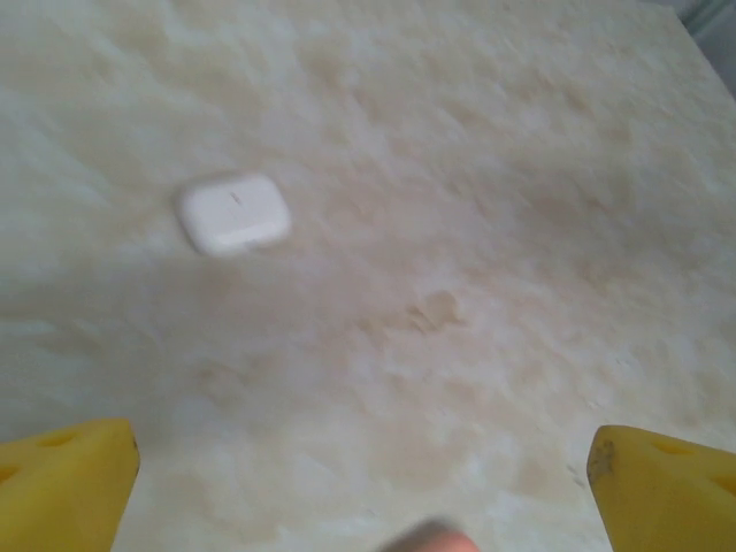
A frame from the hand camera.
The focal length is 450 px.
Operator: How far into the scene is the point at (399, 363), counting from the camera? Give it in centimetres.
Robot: Seen from the camera, the point at (399, 363) lies at a depth of 27.3 cm.
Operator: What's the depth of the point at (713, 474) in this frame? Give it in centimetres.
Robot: The depth of the point at (713, 474) is 6.8 cm.
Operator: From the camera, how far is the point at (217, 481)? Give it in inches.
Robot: Seen from the camera, the point at (217, 481) lies at a depth of 8.4 in.
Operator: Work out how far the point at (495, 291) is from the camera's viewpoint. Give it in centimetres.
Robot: The point at (495, 291) sits 32.4 cm from the camera.
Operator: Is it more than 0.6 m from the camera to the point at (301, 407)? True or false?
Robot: false
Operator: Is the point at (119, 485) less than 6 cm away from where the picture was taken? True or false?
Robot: false
